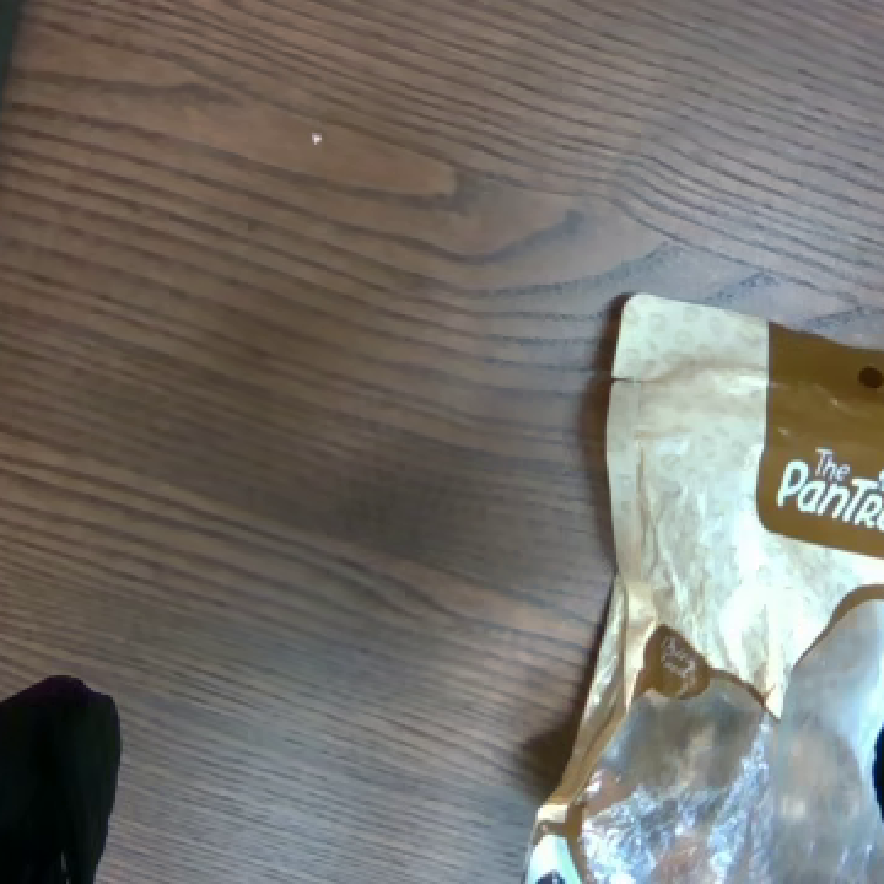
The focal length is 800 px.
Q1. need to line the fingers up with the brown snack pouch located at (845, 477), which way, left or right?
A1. right

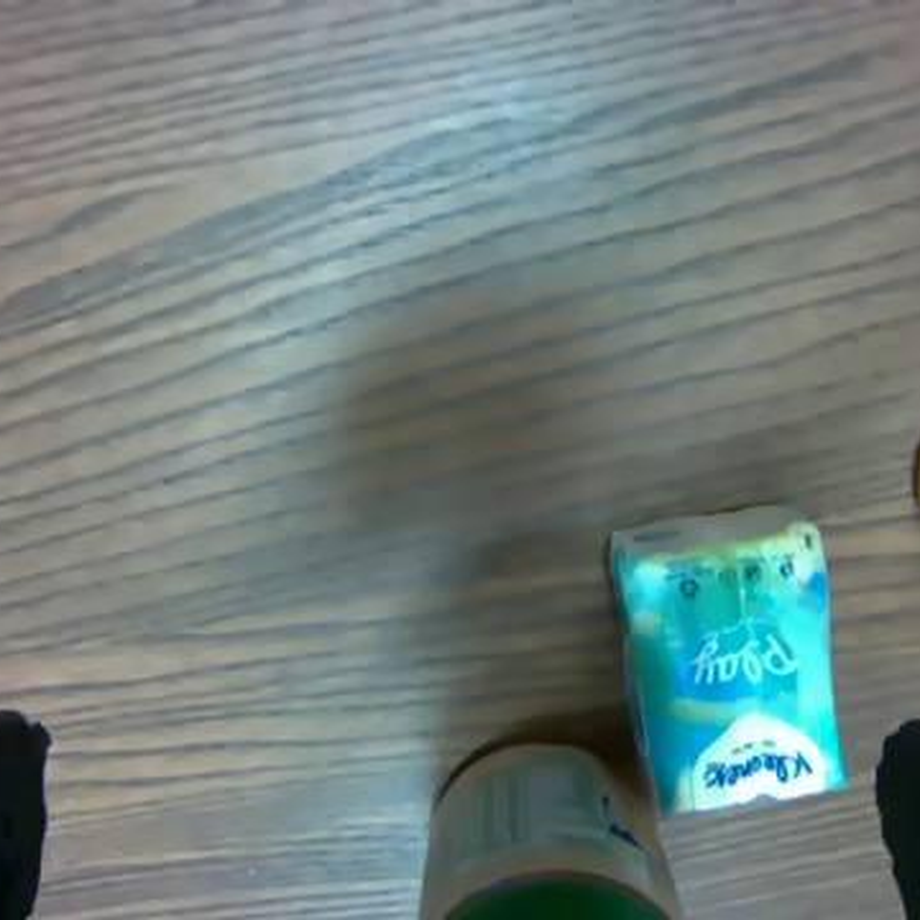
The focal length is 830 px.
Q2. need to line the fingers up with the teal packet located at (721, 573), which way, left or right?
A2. right

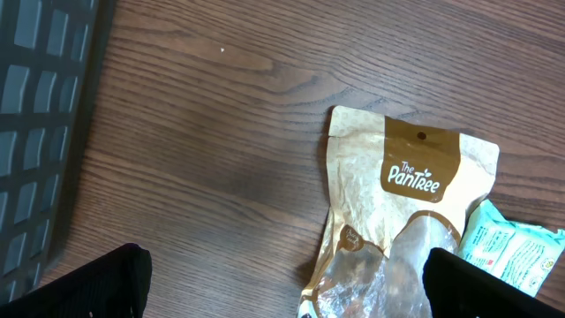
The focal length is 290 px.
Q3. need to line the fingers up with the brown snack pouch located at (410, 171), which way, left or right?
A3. right

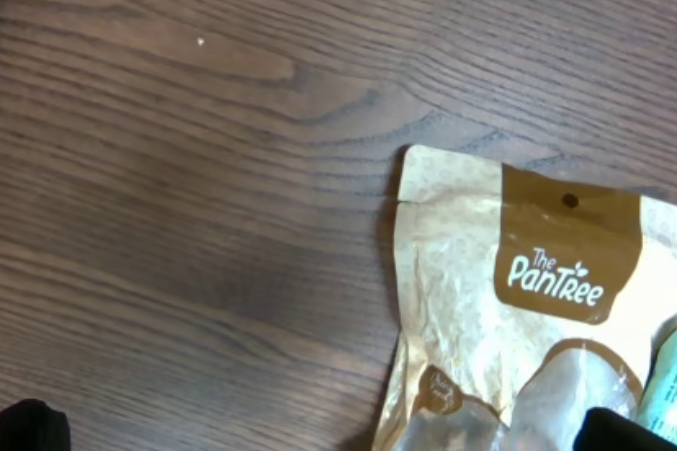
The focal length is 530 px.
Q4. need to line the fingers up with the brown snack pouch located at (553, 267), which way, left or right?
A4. right

